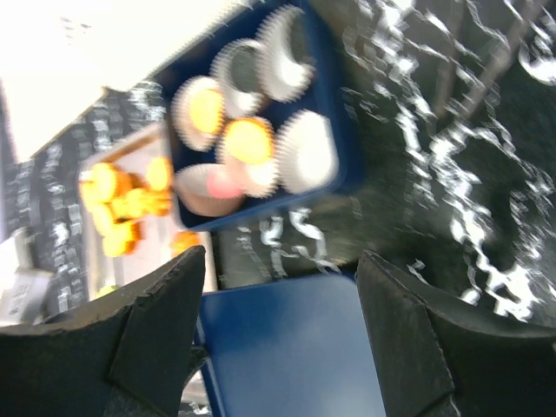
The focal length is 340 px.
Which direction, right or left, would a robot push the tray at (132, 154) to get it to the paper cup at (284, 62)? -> Right.
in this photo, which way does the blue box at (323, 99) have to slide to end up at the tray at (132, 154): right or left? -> Left.
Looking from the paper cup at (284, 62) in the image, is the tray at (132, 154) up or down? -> Down.
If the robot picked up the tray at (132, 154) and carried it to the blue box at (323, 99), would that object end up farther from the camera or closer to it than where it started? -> Closer.
